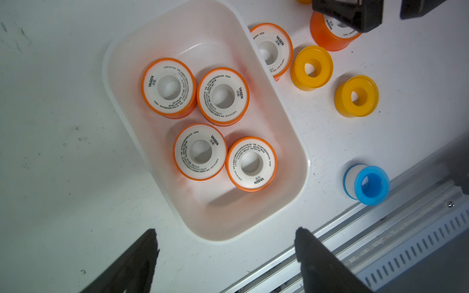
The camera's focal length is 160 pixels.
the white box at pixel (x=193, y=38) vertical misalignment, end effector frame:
up 10.8 centimetres
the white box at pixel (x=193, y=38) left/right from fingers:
left 5.4 centimetres
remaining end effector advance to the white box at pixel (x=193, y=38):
20.1 centimetres
